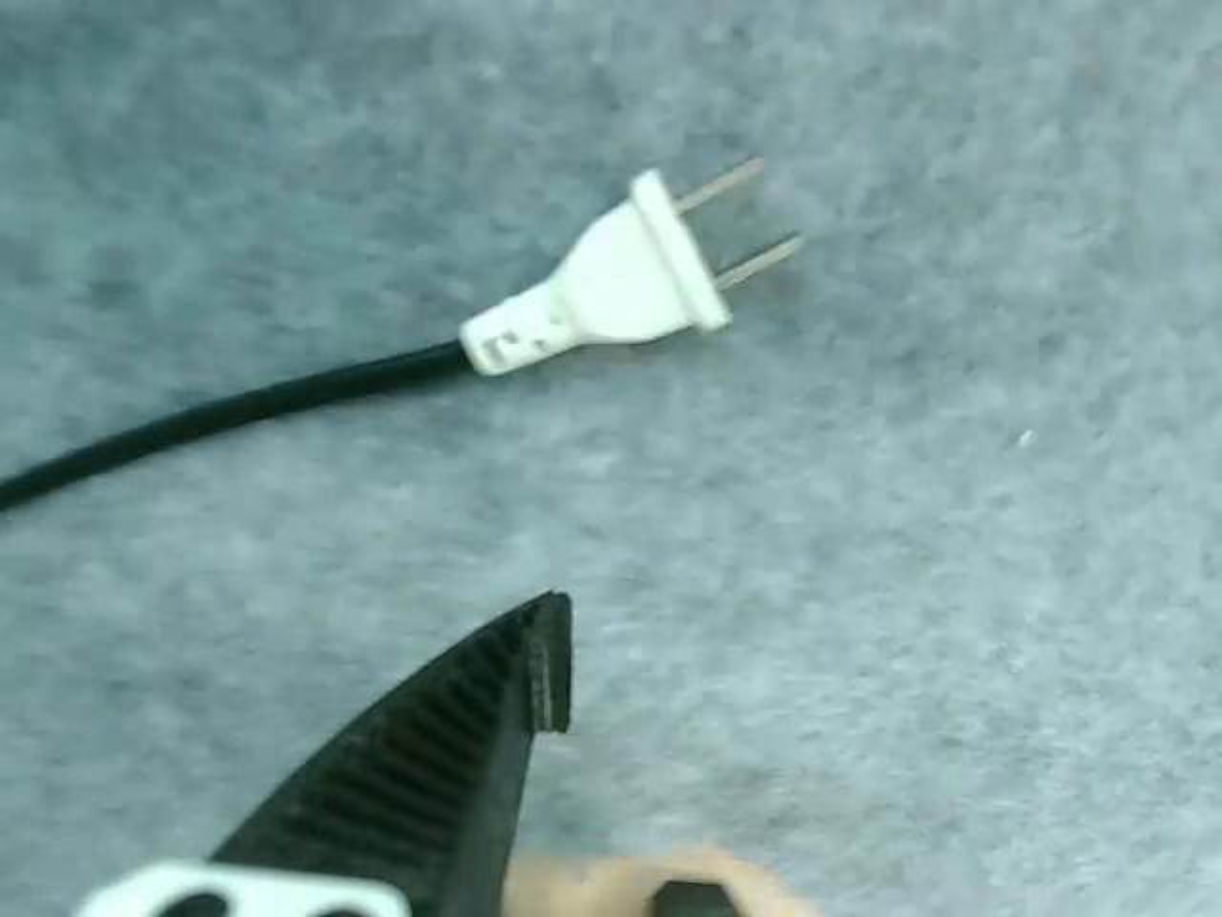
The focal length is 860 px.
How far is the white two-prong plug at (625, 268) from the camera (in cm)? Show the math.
True size ≈ 2.0 cm
Opposite edges: (613, 208), (640, 341)
Apparent size = sqrt((640 - 613)^2 + (341 - 208)^2) = 136 px
Depth = focal length * true size / apparent size = 860 * 2.0 / 136 = 12.6 cm
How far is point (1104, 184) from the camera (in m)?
0.127
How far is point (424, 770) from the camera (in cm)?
9.1
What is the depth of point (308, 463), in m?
0.147
